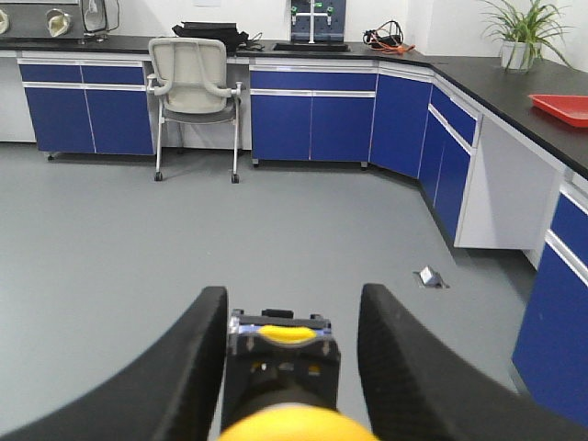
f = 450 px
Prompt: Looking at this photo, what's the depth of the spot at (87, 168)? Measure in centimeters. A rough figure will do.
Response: 308 cm

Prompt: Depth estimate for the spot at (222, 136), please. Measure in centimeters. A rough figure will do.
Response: 337 cm

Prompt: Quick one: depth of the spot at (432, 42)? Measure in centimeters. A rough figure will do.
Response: 274 cm

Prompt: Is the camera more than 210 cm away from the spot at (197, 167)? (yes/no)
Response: yes

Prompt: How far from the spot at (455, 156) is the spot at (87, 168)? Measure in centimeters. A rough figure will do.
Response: 234 cm

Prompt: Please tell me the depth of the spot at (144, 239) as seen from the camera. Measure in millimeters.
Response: 2219 mm

